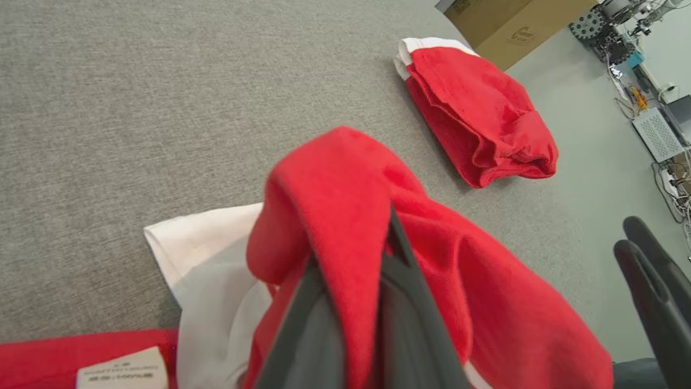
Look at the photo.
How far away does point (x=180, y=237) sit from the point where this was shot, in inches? Seen from the camera, point (x=180, y=237) lies at a depth of 6.5 in.
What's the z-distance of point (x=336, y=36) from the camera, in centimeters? The distance between the lens and point (x=336, y=36) is 29.7 cm.
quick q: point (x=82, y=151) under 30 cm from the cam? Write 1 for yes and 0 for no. 1
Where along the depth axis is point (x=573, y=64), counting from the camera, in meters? The depth of point (x=573, y=64) is 2.138 m.
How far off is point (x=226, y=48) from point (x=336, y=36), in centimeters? The distance separating point (x=336, y=36) and point (x=226, y=48) is roughly 9.8 cm.
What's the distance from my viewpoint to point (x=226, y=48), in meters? Looking through the camera, point (x=226, y=48) is about 0.228 m away.
